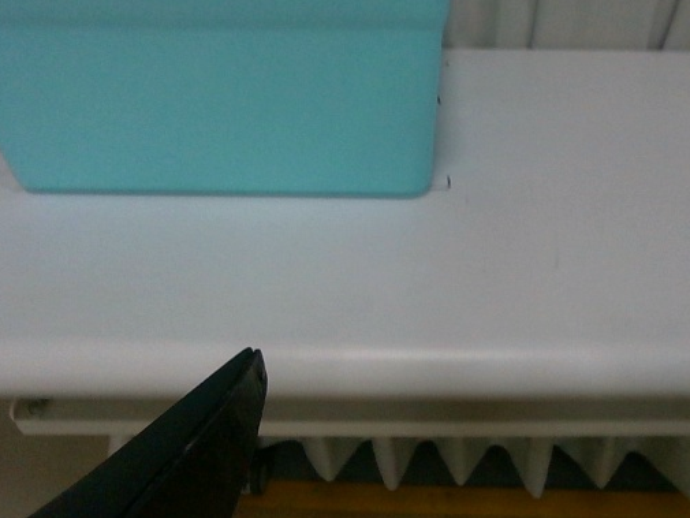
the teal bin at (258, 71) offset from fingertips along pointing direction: 204 mm
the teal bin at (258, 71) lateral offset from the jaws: 94 mm left
